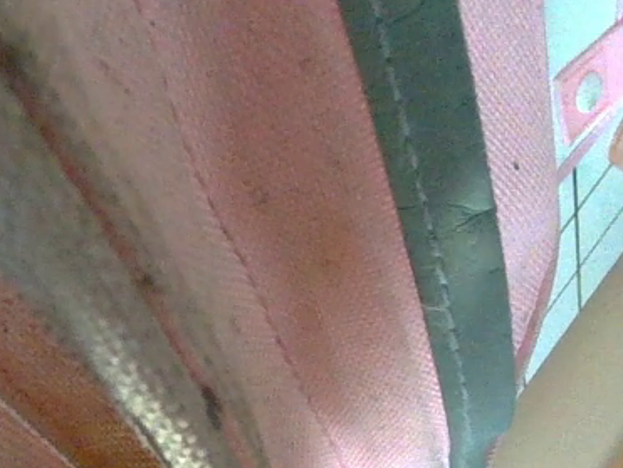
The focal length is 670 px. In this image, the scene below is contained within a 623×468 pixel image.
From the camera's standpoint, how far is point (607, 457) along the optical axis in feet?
2.27

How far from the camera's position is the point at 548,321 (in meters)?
0.66

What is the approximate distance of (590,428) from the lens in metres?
0.71

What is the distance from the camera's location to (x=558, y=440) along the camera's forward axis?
71.0 cm
